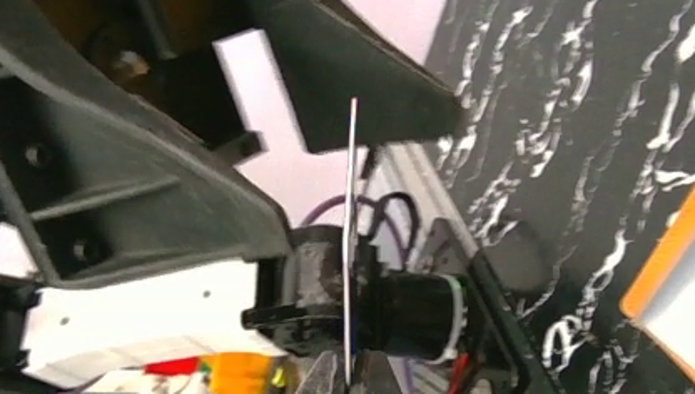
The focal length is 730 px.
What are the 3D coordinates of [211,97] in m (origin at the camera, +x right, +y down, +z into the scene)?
(-0.050, -0.036, 0.280)

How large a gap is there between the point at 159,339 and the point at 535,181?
10.62 inches

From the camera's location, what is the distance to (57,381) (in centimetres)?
53.3

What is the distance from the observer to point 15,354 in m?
0.526

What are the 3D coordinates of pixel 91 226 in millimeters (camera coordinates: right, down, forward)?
(-76, 9, 221)

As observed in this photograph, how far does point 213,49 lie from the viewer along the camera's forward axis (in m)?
0.277

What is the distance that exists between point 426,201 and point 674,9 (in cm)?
30.3

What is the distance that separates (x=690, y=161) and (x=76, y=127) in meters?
0.259

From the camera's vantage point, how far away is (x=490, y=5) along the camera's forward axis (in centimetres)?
58.2

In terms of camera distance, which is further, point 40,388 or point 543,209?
point 40,388

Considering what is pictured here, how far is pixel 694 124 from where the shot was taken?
32.8cm

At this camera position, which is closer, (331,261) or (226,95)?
(226,95)

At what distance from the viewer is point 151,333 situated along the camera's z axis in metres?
0.491

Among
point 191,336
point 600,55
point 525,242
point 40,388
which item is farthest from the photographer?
point 40,388

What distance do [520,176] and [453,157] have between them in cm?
11.8

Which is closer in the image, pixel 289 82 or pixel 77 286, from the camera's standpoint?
pixel 77 286

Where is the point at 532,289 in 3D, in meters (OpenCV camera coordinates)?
(0.113, 0.057, 0.435)

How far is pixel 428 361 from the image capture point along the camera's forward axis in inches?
19.68

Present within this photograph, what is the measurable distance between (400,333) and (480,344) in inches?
2.13

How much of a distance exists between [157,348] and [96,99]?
1.111ft

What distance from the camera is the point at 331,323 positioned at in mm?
443

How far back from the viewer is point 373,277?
1.577ft

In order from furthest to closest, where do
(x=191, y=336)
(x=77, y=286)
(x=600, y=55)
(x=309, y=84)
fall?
1. (x=191, y=336)
2. (x=600, y=55)
3. (x=309, y=84)
4. (x=77, y=286)
